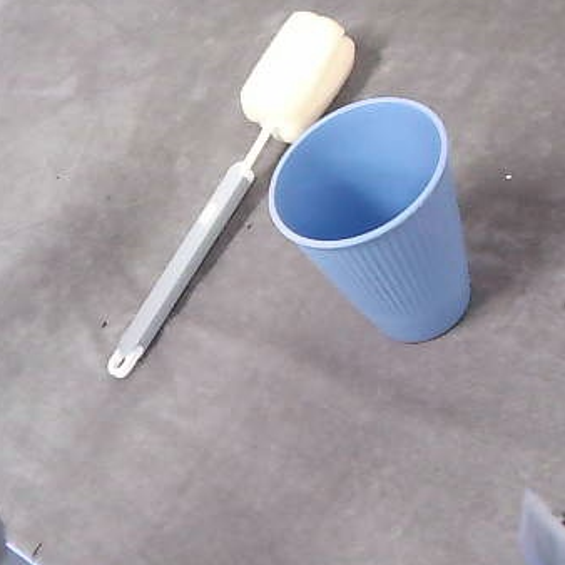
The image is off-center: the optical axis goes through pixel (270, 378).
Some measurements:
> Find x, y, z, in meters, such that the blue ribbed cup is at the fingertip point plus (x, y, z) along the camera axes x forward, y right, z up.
(0.254, 0.048, 0.119)
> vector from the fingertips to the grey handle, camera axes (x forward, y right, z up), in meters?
(0.360, -0.076, 0.071)
